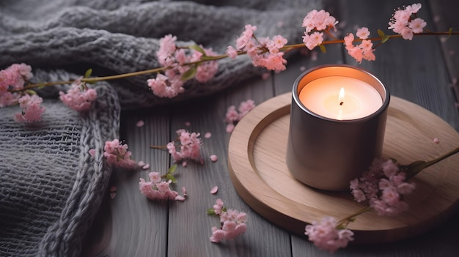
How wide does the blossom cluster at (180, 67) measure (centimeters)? ~6.4 centimetres.
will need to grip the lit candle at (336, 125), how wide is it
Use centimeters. ~7.8 centimetres.
